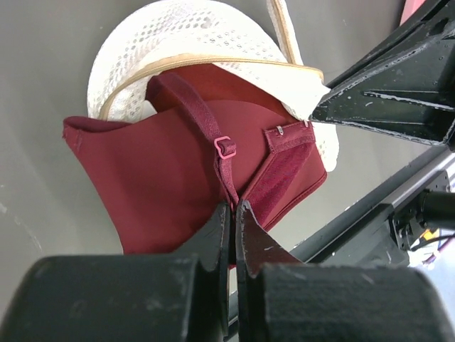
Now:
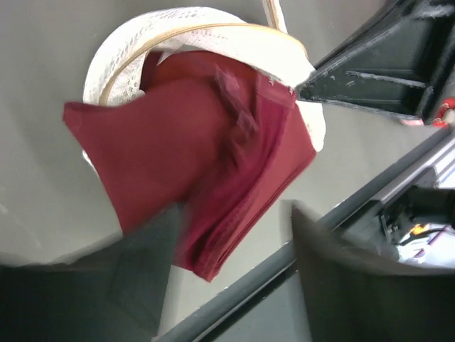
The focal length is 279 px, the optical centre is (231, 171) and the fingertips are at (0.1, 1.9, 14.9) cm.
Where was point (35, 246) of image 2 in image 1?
[36, 247]
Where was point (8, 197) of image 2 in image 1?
[8, 195]
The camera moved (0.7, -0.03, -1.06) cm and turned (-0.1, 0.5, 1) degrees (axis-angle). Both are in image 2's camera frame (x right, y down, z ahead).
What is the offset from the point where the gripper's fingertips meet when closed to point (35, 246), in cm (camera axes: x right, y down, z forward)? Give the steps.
Same point in image 1: (36, 247)
Lens distortion: small
Corrected for the turn = (36, 247) rotated by (0.1, -0.5, -1) degrees = (34, 250)
Shift in y = 250 - 246 = 4 px, too small to triangulate
Depth by eye: about 20.9 cm
Right of the camera: about -14.9 cm
Down from the camera: about 5.7 cm
From the fingertips = (right, down, depth) - fingertips = (-14.9, 5.7, 20.9) - (0.1, 1.9, 14.9) = (-15.0, 3.8, 6.0) cm
Between the fingers? no
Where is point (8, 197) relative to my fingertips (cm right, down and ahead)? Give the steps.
Same point in image 1: (8, 195)
Lens distortion: small
Corrected for the turn = (8, 195) rotated by (0.1, -0.5, -1) degrees = (4, 199)
Shift in x = 4 - 8 = -4 px, too small to triangulate
Depth by eye: about 20.0 cm
Right of the camera: about -16.2 cm
Down from the camera: about 1.9 cm
From the fingertips = (right, down, depth) - fingertips = (-16.2, 1.9, 20.0) - (0.1, 1.9, 14.9) = (-16.3, 0.0, 5.1) cm
Between the fingers? no
